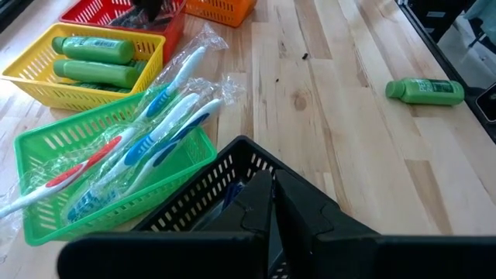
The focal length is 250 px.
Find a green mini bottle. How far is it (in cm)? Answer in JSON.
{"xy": [415, 90], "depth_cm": 34.9}
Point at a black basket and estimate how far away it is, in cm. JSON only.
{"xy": [243, 158], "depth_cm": 26.1}
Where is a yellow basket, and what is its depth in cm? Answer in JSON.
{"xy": [29, 73], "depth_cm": 30.9}
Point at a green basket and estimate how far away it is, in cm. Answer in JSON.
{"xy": [73, 132], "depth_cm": 26.9}
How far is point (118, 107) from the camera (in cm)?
27.1
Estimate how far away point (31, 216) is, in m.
0.191
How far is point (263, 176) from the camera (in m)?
0.096
